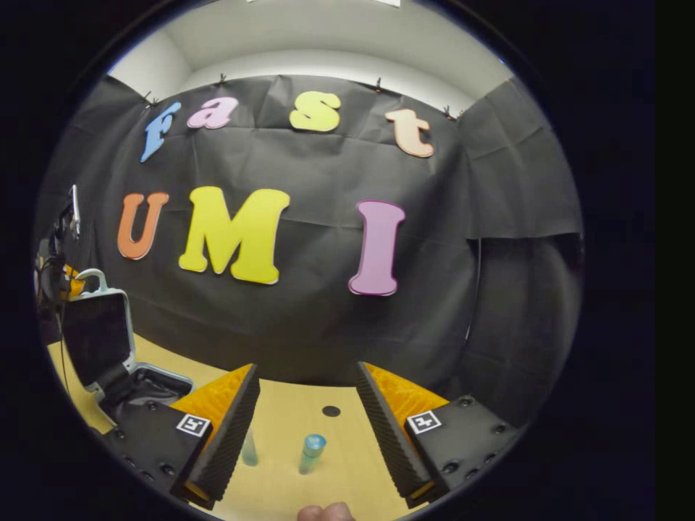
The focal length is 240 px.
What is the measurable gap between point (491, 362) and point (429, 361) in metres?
0.26

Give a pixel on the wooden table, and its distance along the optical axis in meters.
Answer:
[293, 405], 0.572 meters

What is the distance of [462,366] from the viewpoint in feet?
2.69

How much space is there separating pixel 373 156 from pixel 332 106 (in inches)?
12.96

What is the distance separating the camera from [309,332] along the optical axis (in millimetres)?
713

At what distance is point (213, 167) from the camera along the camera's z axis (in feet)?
2.35

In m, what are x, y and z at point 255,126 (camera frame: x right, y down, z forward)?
(-0.324, -0.619, 0.760)

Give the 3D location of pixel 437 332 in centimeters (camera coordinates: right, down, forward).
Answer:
(34.6, 28.7, 80.5)

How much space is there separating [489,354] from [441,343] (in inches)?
8.32

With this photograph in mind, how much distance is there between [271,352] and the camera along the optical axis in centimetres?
69.8

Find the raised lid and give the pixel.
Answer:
(98, 336)

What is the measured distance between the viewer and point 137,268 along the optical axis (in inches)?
26.48

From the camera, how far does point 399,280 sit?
775 millimetres

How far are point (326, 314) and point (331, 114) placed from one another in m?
0.86

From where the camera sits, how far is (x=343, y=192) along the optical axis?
0.76 m

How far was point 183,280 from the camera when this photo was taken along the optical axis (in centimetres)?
67.9
